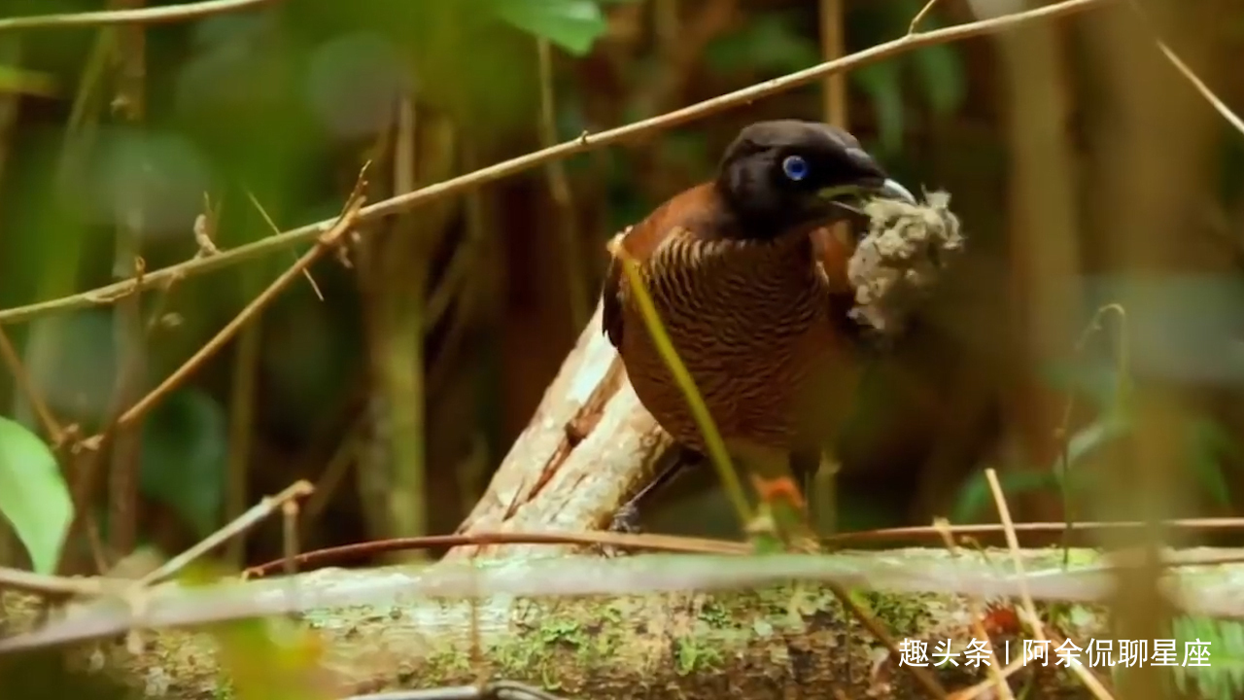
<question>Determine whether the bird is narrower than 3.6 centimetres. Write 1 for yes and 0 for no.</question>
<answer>0</answer>
